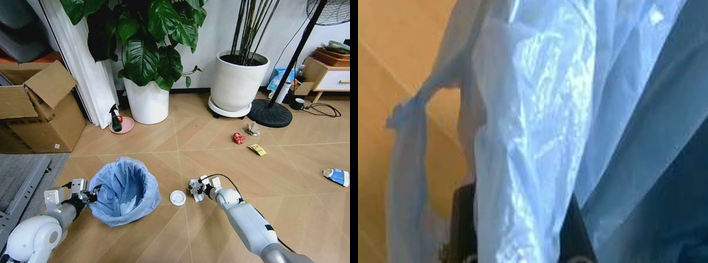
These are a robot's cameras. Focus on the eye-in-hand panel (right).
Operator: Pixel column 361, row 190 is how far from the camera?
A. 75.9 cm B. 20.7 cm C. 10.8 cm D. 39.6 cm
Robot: D
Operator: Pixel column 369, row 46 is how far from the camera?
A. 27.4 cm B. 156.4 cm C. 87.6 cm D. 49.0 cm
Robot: D
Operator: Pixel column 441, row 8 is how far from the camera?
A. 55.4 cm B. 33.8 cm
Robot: A
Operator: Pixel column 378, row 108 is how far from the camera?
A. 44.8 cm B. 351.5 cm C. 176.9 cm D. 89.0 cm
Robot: A
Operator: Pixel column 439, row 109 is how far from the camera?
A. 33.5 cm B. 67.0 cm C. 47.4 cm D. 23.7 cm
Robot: C
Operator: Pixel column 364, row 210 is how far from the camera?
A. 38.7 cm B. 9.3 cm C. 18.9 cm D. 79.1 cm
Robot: A
